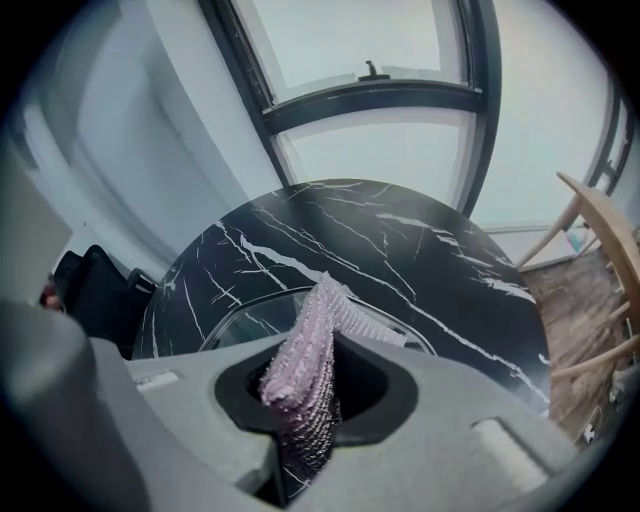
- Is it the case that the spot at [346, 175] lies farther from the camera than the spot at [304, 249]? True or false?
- True
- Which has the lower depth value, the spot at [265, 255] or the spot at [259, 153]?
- The spot at [265, 255]
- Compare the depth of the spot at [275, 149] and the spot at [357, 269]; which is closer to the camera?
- The spot at [357, 269]
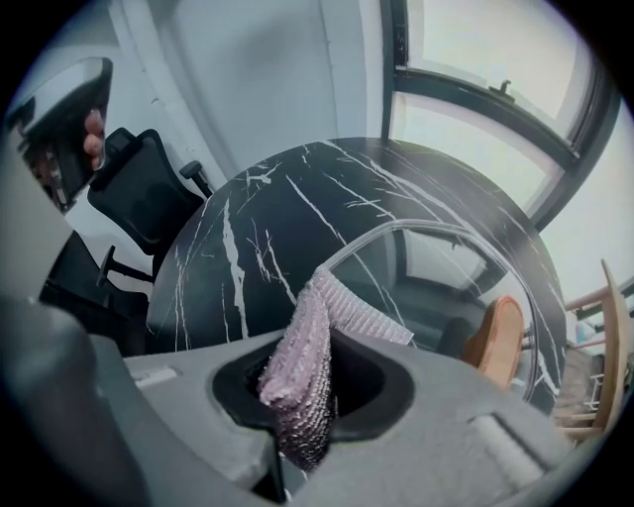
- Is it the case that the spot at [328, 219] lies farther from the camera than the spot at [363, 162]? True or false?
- False
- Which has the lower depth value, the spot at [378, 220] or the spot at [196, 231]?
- The spot at [378, 220]
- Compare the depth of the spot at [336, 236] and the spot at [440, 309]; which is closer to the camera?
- The spot at [440, 309]
